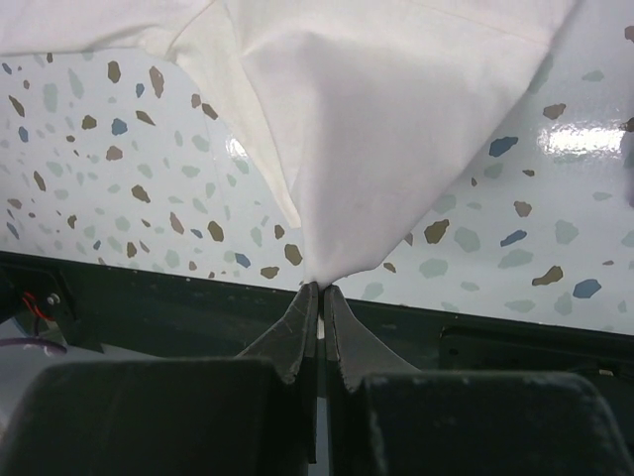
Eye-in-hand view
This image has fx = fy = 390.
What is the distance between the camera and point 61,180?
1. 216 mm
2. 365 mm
2. 365 mm
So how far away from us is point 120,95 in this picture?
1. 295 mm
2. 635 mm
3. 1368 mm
1. 295 mm
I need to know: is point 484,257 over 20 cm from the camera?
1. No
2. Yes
2. Yes
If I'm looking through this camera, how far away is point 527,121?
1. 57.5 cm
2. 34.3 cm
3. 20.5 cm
3. 20.5 cm
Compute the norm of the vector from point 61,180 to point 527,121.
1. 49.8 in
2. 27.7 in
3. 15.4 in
3. 15.4 in
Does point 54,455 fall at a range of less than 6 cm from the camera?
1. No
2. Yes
2. Yes
